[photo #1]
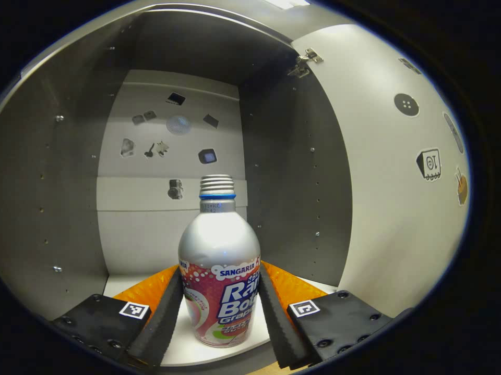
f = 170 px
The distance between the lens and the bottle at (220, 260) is 89 millimeters.
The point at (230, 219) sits 107 millimeters from the camera.
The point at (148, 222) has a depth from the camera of 277 millimeters.
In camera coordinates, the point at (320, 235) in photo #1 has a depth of 258 millimeters.
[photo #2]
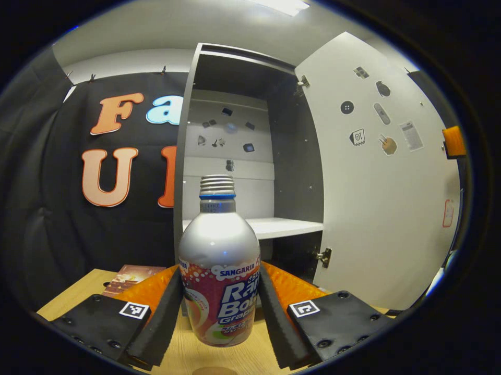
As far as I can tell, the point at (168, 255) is 609 millimeters from the camera.
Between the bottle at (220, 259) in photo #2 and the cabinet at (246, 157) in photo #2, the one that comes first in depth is the bottle.
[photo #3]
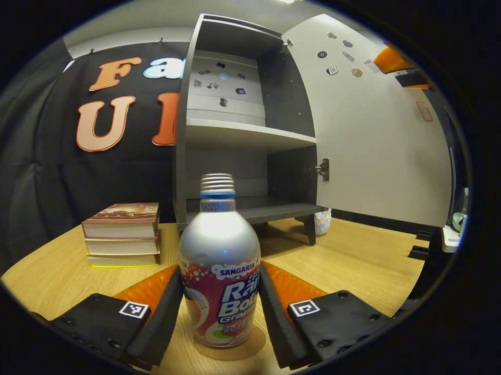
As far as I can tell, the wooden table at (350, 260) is 344 millimeters from the camera.
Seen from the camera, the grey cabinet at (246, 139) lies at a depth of 394 millimeters.
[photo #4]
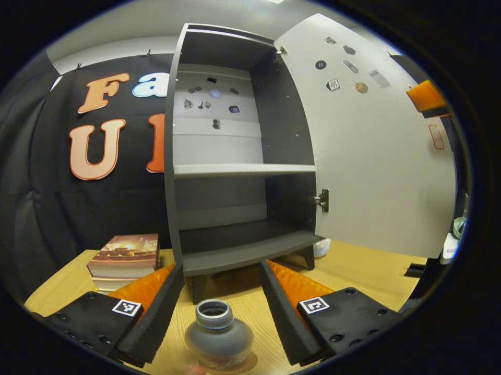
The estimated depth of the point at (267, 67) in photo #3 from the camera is 582 millimeters.
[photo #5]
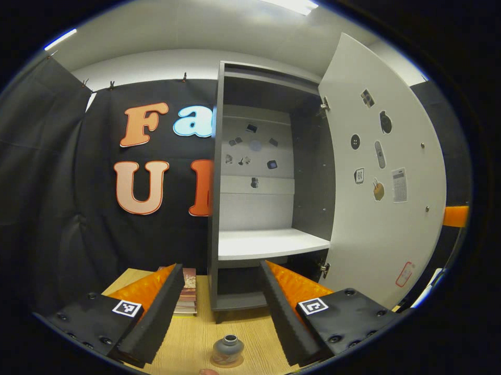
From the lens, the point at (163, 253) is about 719 millimeters away.
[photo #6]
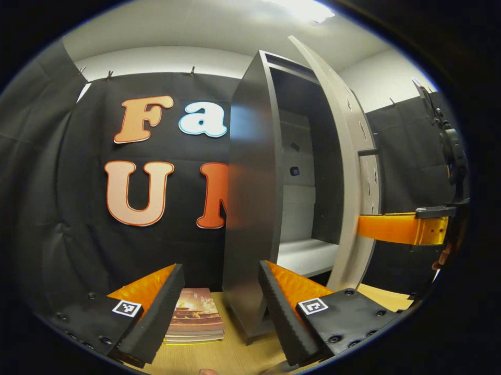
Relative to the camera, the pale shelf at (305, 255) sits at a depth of 425 millimeters.
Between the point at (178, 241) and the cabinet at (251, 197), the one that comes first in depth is the cabinet at (251, 197).
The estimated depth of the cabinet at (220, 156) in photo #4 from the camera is 580 millimeters.
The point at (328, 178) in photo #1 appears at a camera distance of 253 millimeters.
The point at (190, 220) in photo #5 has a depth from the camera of 752 millimeters.
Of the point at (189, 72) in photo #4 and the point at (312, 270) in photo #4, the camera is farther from the point at (189, 72) in photo #4.
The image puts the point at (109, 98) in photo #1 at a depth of 209 millimeters.
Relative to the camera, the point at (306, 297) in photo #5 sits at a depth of 82 millimeters.
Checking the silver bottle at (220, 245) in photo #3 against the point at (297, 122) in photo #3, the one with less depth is the silver bottle at (220, 245) in photo #3.
